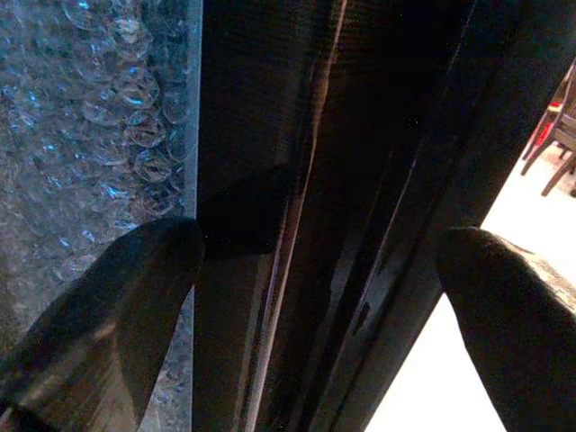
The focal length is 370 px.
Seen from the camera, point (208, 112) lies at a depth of 83 millimetres.
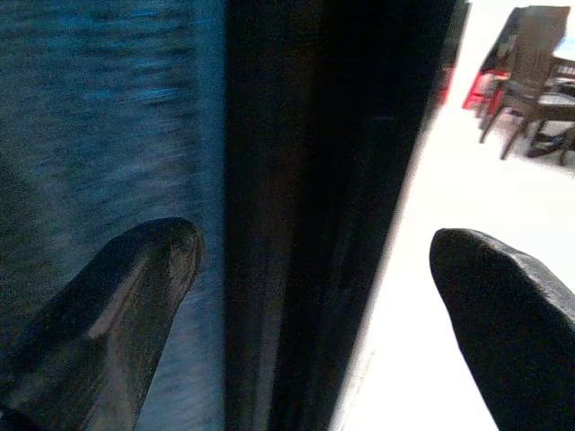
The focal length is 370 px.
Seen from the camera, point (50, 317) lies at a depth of 58 millimetres.
